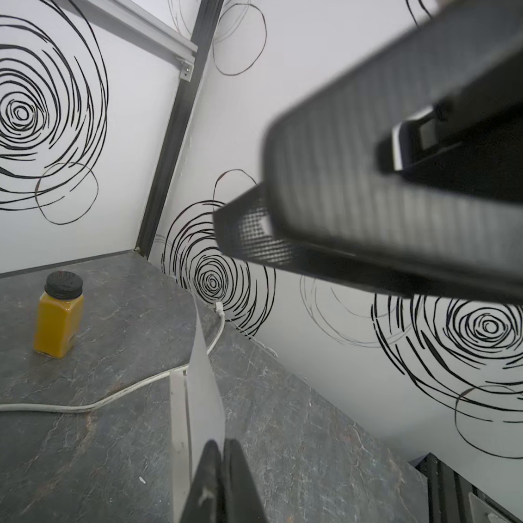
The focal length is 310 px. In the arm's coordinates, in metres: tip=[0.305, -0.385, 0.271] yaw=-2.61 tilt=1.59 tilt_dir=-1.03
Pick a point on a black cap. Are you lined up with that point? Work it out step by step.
Black cap: pixel (64, 286)
Spot straight below the gripper: below the picture
Offset right in the picture ~ -0.148 m
Offset up in the picture ~ 0.276 m
Picture right, in the arm's axes = (cos(yaw), sin(yaw)) = (cos(-2.61), sin(-2.61)) = (-0.862, -0.507)
Picture up, in the arm's axes = (-sin(yaw), cos(yaw)) = (0.507, -0.862)
Move = offset right * picture right + offset up * picture up = -0.148 * (-0.862, -0.507) + 0.276 * (0.507, -0.862) = (0.268, -0.163) m
Goal = tip + move = (0.305, -0.385) + (0.268, -0.163) = (0.573, -0.548) m
Distance to move = sqrt(0.268**2 + (-0.163)**2) = 0.314 m
Lined up (within 0.02 m)? 0.314 >= 0.02, so no
